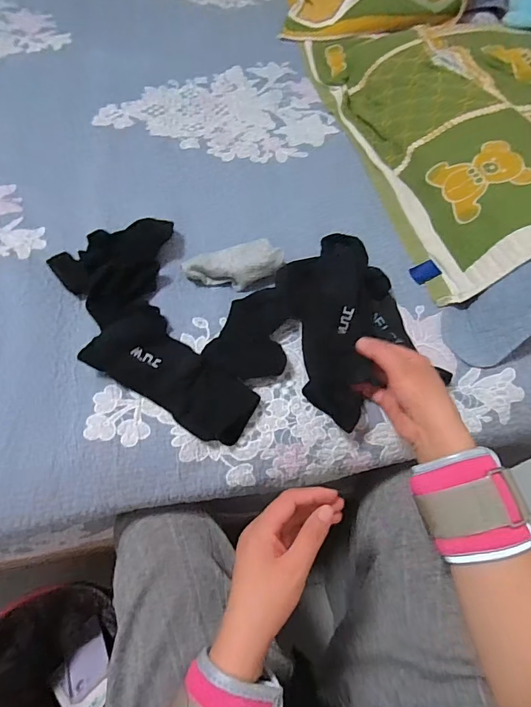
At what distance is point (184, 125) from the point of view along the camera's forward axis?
2.353ft

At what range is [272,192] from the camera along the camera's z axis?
25.83 inches

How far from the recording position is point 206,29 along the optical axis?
0.882 metres

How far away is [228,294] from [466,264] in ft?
1.003

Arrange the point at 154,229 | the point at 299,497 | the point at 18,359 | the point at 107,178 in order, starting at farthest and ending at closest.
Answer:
the point at 107,178 → the point at 154,229 → the point at 18,359 → the point at 299,497

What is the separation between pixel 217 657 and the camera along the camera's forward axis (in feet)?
1.024

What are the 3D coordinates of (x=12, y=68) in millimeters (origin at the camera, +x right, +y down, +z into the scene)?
(-461, -520, 777)

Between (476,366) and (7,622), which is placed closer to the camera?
(476,366)

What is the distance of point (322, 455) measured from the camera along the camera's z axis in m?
0.469

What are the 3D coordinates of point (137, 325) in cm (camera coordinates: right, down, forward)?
(-14.7, -3.2, 49.2)

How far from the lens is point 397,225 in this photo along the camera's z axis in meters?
0.627

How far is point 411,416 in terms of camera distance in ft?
1.320

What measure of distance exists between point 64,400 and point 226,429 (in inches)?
6.93

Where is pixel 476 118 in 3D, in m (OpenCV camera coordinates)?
(0.296, -0.329, 0.597)

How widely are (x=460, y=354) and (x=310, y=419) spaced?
0.203 m

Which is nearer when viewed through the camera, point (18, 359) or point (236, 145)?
point (18, 359)

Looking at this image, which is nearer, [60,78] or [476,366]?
[476,366]

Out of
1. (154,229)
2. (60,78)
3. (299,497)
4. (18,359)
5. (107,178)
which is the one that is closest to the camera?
(299,497)

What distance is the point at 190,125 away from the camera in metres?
0.718

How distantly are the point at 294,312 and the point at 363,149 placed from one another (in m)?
0.348

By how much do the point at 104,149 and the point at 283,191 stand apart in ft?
0.958

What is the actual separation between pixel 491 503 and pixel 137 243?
0.485 metres

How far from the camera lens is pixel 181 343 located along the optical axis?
493mm
